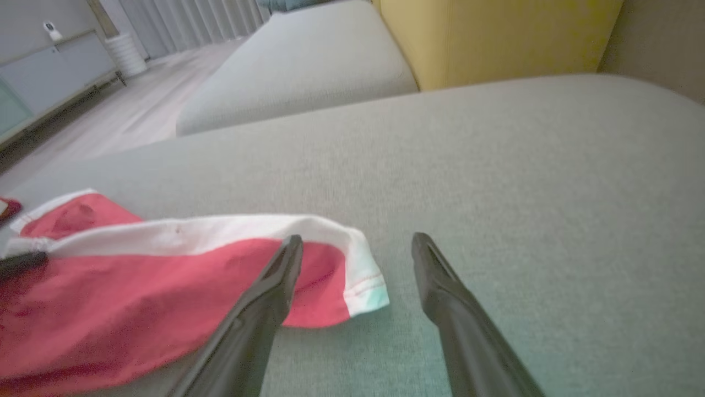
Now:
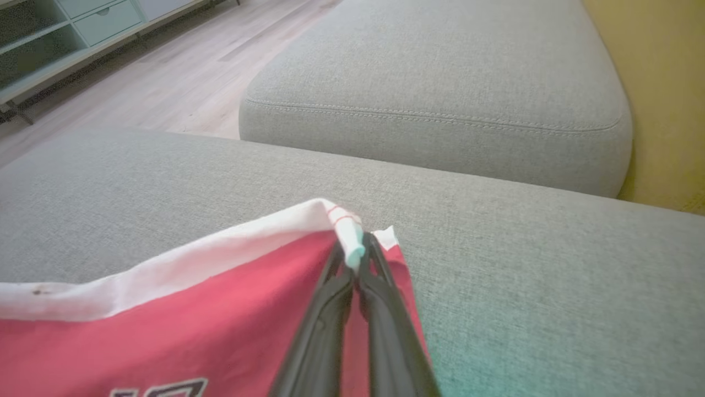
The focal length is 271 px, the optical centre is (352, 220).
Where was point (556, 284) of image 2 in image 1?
[351, 113]
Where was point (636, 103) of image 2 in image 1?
[414, 68]
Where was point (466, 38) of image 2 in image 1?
[315, 56]
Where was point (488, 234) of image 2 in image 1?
[327, 111]
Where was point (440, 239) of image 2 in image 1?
[309, 117]
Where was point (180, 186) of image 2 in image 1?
[169, 146]
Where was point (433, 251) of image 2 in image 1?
[306, 120]
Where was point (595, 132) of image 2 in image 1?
[389, 83]
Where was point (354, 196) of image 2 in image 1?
[269, 120]
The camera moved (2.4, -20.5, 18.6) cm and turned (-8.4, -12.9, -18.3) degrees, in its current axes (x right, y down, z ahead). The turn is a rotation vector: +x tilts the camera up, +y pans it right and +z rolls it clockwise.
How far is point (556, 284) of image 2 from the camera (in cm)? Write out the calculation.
Same point in image 1: (351, 113)
Lens distortion: small
Without the rotation = (351, 113) rotated by (8.4, 12.9, 18.3) degrees = (459, 75)
Shift in y = 75 - 284 = -209 px
Pixels from centre = 75 - 220 = -145 px
Depth = (focal length * move down - pixels from centre * move ahead) / shift = (271 * (-20.5) - (-145) * 18.6) / (-209) = (-5555.5 - (-2697)) / (-209) = -2858.5 / (-209) = 13.7 cm
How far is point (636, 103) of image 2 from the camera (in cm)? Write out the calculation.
Same point in image 1: (414, 68)
Lens distortion: too large to triangulate
Depth by eye ~ 32.9 cm
